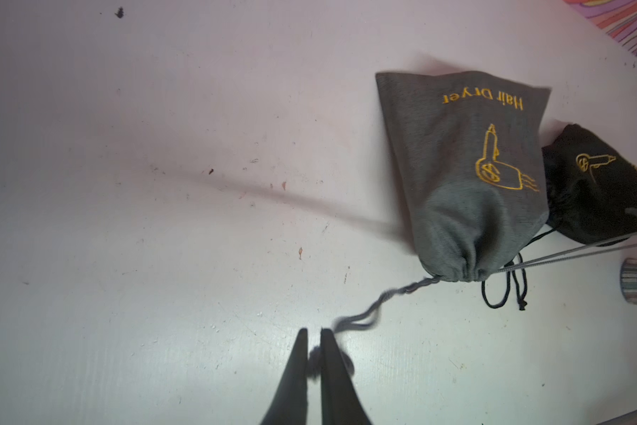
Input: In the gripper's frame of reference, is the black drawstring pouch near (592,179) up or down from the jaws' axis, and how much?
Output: 2.4 cm down
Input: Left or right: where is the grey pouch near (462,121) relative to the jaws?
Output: right
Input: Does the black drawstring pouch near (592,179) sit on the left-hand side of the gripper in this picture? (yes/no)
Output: no
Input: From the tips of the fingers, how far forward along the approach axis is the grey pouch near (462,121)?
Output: ~19.9 cm
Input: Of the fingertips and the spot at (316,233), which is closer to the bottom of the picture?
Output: the fingertips
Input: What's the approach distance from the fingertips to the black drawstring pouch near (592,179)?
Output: ~24.1 cm
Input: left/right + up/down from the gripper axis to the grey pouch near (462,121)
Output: 15.6 cm right; 5.2 cm up
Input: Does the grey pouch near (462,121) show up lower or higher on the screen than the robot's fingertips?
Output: higher
